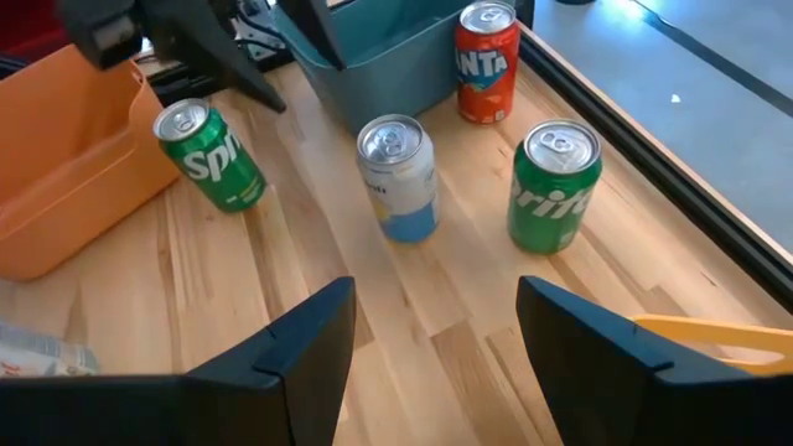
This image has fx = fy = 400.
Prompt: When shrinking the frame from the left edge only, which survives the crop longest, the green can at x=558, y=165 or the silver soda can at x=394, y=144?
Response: the green can

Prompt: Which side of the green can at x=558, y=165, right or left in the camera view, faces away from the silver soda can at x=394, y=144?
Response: right

